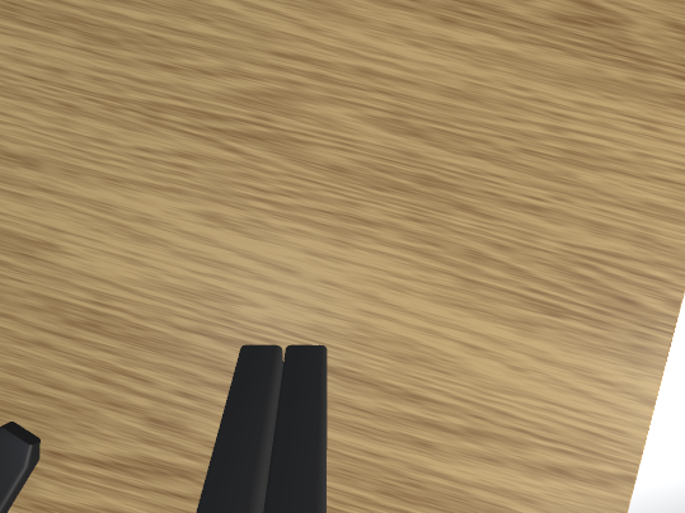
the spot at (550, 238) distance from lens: 14.1 cm
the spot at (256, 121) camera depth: 14.1 cm
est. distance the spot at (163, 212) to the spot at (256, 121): 4.3 cm
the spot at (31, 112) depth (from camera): 14.0 cm
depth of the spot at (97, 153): 14.1 cm
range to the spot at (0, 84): 14.0 cm
